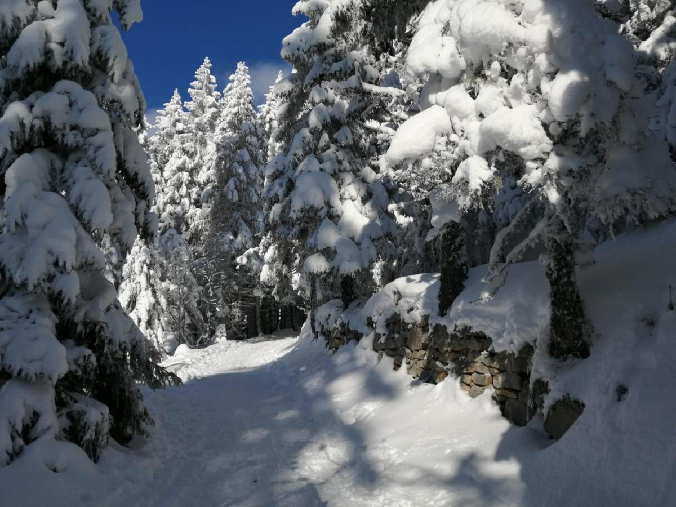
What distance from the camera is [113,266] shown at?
78.3 ft

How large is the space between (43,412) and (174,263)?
18619mm

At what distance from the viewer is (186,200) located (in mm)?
27156

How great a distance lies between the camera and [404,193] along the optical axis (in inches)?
571

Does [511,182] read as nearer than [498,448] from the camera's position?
No

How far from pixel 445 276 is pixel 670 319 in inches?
140

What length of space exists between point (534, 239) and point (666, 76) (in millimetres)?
5138

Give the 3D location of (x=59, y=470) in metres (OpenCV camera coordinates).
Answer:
(-3.00, 2.34, 4.59)

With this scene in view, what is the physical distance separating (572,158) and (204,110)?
31447 mm

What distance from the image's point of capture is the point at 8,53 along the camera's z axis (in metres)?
5.75

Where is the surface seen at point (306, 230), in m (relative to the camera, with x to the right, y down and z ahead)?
(-1.11, -0.81, 14.78)

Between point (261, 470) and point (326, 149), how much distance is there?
414 inches

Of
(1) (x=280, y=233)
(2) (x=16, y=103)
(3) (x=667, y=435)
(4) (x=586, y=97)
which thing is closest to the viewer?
(3) (x=667, y=435)

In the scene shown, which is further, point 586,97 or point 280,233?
point 280,233

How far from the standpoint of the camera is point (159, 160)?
2964 cm

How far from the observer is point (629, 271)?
575 cm

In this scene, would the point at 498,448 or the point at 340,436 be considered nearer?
the point at 498,448

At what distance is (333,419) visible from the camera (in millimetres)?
7594

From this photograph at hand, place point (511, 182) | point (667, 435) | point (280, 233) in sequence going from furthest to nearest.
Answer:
point (280, 233) → point (511, 182) → point (667, 435)

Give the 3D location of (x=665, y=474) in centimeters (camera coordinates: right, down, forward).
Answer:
(267, 180, 347)

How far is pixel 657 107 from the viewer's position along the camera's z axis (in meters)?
7.24

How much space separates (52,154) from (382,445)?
615 cm

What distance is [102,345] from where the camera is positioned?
19.5ft
